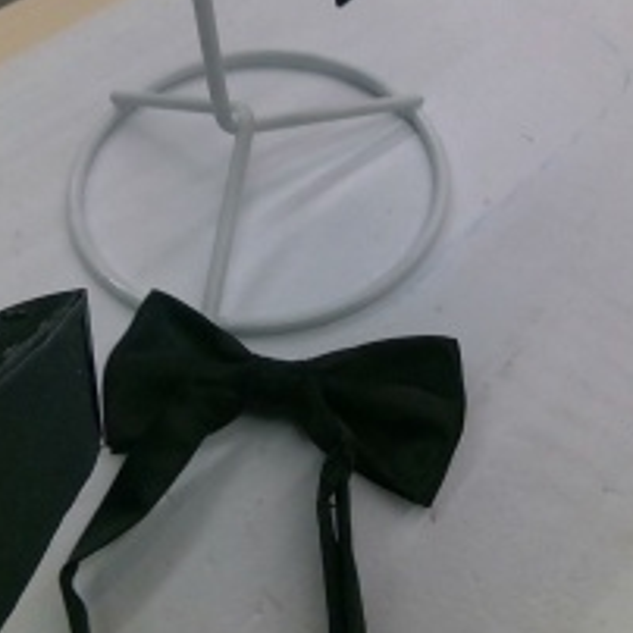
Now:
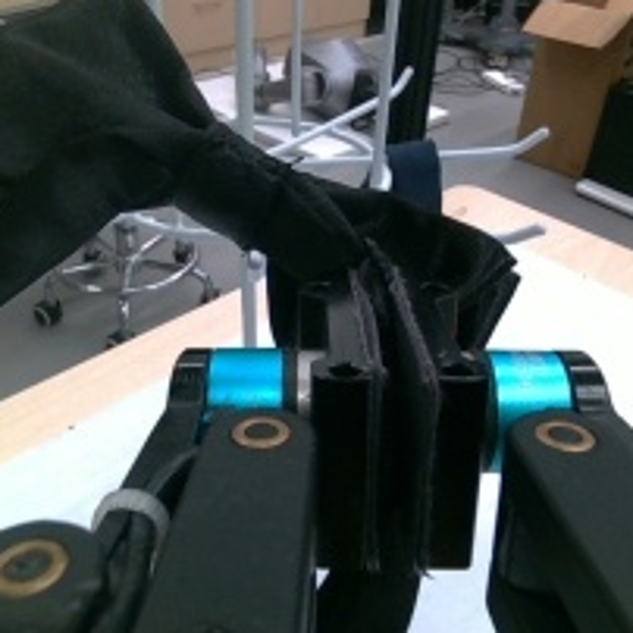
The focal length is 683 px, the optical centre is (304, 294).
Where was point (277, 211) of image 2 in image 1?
moved
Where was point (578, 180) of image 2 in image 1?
out of view
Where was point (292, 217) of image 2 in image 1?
moved
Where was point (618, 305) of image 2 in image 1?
out of view
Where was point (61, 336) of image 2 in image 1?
hidden
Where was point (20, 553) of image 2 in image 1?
on the gripper
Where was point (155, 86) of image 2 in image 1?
moved
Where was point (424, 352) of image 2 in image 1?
on the gripper
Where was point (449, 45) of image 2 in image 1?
out of view
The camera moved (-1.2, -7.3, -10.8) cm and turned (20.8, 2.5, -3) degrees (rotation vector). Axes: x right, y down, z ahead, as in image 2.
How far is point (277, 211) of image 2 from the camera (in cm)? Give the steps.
In image 1: it moved, so can't triangulate
Depth ~ 10.3 cm
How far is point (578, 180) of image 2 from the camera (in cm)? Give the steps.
In image 1: out of view, so can't triangulate
Depth ~ 221.9 cm
